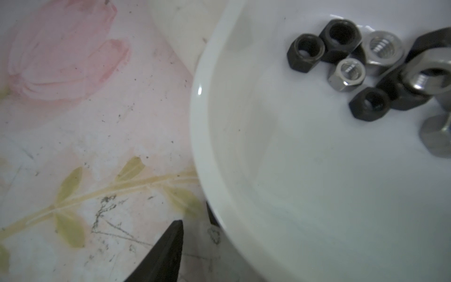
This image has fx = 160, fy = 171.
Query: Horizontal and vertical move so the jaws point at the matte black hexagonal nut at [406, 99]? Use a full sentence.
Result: You point straight at the matte black hexagonal nut at [406, 99] after moving 0.115 metres right and 0.064 metres up.
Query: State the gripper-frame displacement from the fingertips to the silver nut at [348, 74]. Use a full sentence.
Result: The displacement from the fingertips to the silver nut at [348, 74] in the end-effector frame is 0.087 metres right, 0.076 metres up and 0.055 metres forward.
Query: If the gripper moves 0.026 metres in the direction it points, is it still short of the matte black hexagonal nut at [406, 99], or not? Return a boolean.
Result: true
